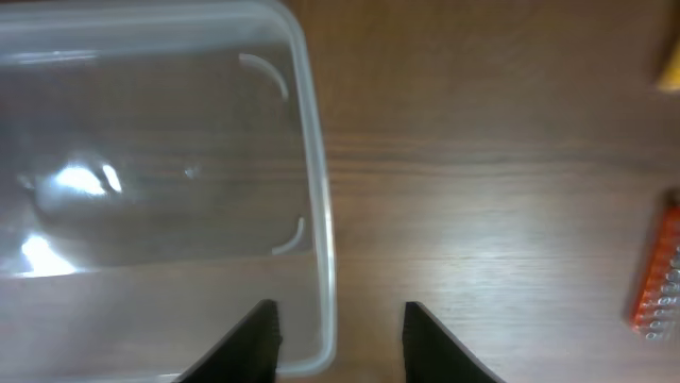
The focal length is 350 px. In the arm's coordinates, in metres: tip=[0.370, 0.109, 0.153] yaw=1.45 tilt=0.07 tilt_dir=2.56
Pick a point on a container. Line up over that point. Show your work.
Container: pixel (166, 229)
Where the gripper would land: (331, 156)
Error right in the image ≈ -0.129 m
Error up in the image ≈ -0.058 m
Image right, in the arm's axes = (cos(yaw), sin(yaw)) = (cos(1.45), sin(1.45)) = (0.121, 0.993)
Image up, in the arm's axes = (-sin(yaw), cos(yaw)) = (-0.993, 0.121)
Move = error right × image right + error up × image up = -0.129 × (0.121, 0.993) + (-0.058) × (-0.993, 0.121) = (0.042, -0.135) m
Target = tip + move = (0.370, 0.109) + (0.042, -0.135) = (0.412, -0.026) m
Length of the move = √(0.042² + (-0.135)²) = 0.141 m
Already lined up (within 0.02 m)? 0.141 ≥ 0.02, so no
